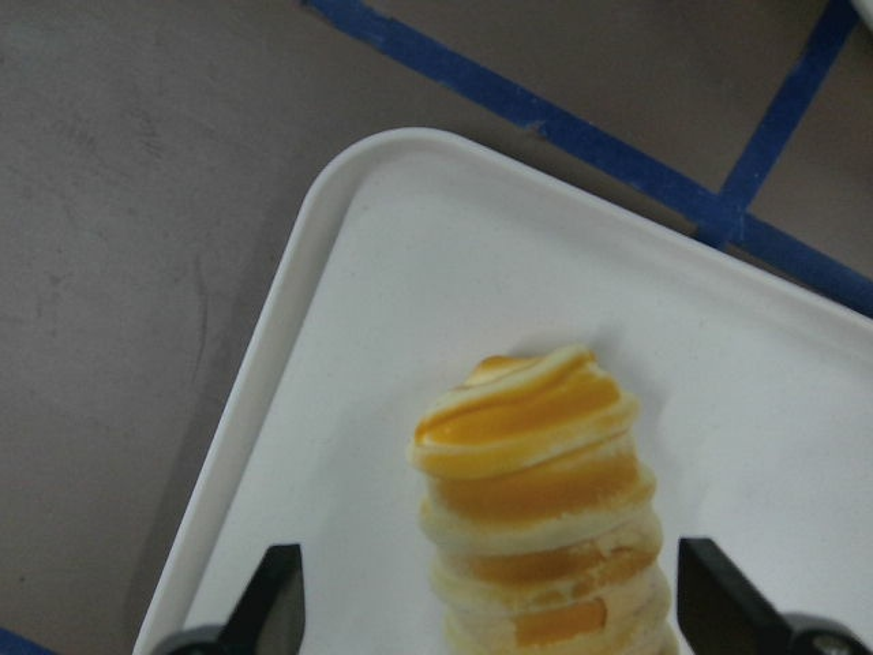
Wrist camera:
Question: In which direction and by how much should the end effector translate sideways to align with the bread at <539, 466> in centimeters? Digits only. Count left as positive.
Answer: -1.4

Question: Wrist camera view: which way, up or down, to aim the gripper at the bread at <539, 466>?
Answer: up

Question: What is the depth value of the bread at <539, 466> in centimeters? Digits only.
Answer: 16.2

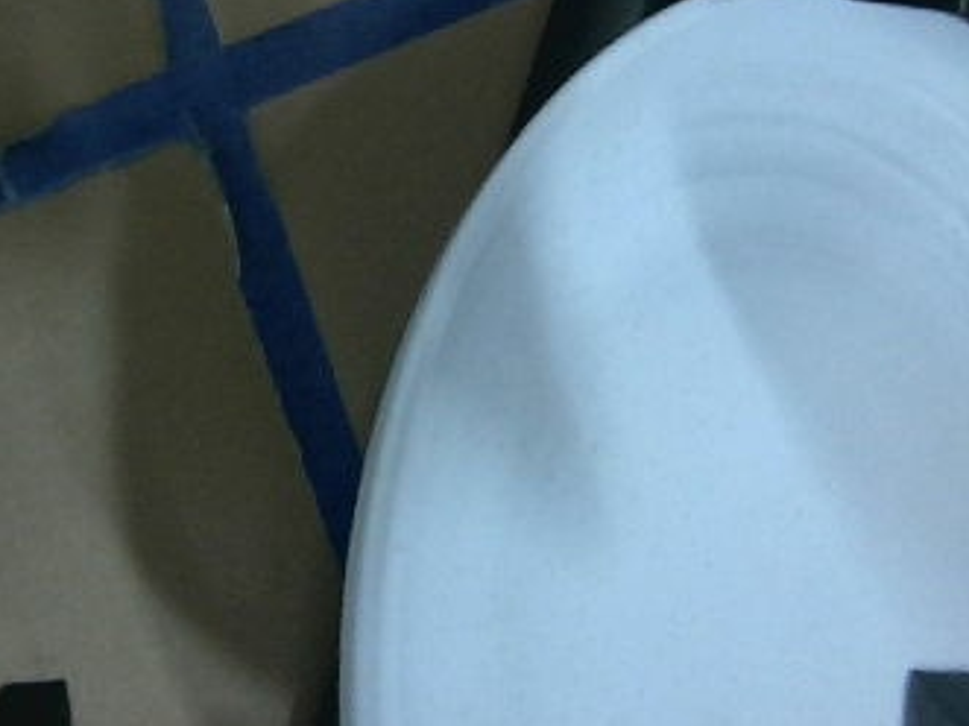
Question: In which direction and by how much should the end effector translate sideways to align with the plate at <803, 487> in centimeters? Digits only. Positive means left.
Answer: -6.2

Question: What is the depth value of the plate at <803, 487> in centimeters? Digits only.
Answer: 23.4

